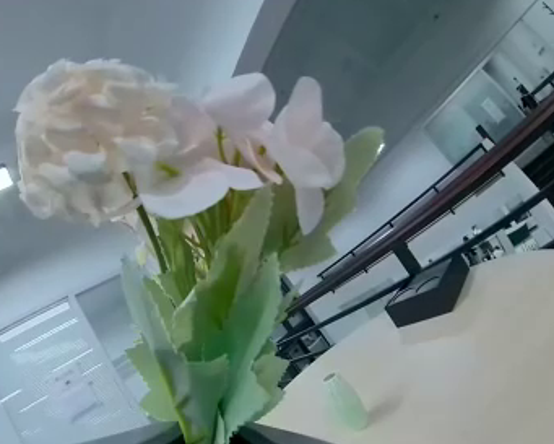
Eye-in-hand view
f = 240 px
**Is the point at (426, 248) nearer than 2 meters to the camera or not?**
no

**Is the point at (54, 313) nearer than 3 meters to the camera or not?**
yes

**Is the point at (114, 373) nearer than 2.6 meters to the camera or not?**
yes

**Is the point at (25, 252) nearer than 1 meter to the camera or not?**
no

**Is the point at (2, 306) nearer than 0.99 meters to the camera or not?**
no

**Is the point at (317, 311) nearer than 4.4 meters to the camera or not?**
no

